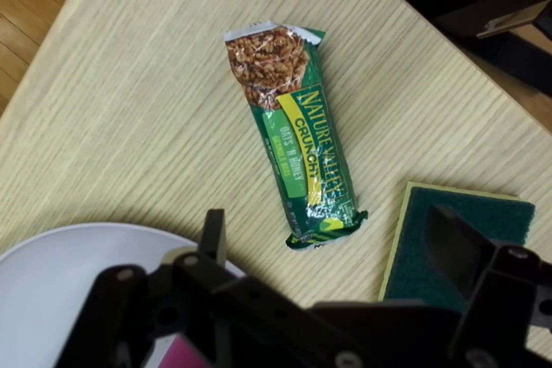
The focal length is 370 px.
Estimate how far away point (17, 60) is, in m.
0.996
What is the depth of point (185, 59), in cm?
23.0
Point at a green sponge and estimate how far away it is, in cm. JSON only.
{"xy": [410, 246], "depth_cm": 22.9}
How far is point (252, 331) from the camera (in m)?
0.084
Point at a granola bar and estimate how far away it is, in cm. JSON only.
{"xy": [301, 138], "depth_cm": 20.9}
